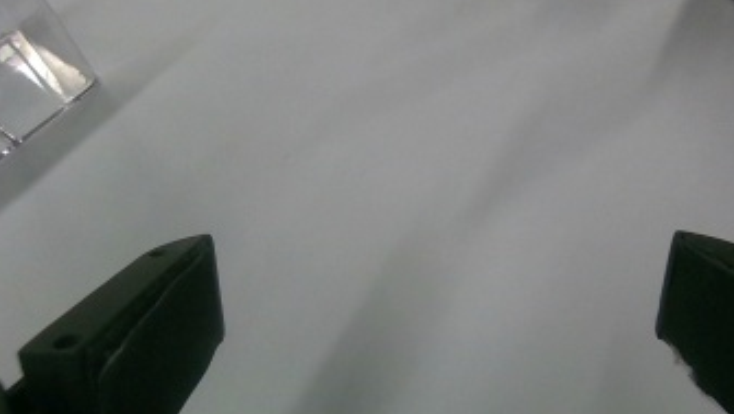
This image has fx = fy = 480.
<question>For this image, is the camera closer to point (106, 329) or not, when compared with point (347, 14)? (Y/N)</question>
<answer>Y.</answer>
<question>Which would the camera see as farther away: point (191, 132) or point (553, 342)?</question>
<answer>Point (191, 132) is more distant.</answer>
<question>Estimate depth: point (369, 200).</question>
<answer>That's 19.0cm.</answer>
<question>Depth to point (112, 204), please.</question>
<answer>18.7cm.</answer>
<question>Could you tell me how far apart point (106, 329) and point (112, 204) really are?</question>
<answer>About 14.0cm apart.</answer>
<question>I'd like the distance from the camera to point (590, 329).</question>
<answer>Close to 16.5cm.</answer>
